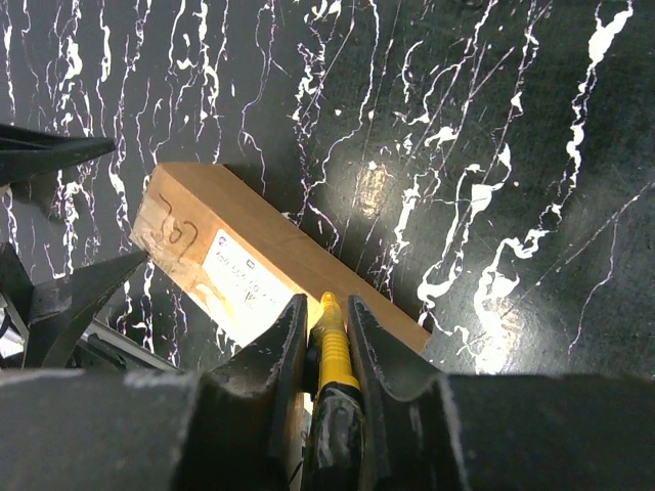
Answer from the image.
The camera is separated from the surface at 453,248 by 28.1 cm.
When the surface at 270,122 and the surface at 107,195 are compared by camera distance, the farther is the surface at 107,195.
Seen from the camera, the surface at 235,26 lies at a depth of 33.1 cm.
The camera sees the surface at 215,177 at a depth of 32.6 cm.
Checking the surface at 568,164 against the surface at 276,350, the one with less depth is the surface at 276,350.
